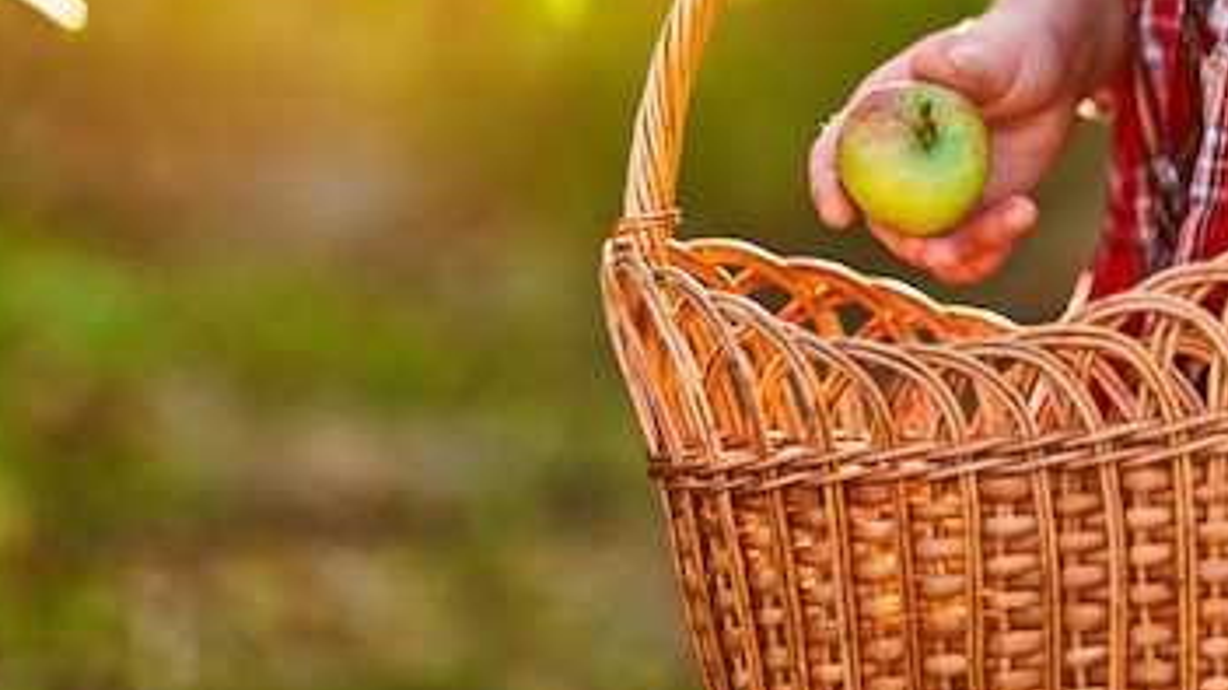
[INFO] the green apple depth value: 1.76 m
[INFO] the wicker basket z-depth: 1.57 m
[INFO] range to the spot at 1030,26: 1.83 m
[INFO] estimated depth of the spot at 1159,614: 1.59 m
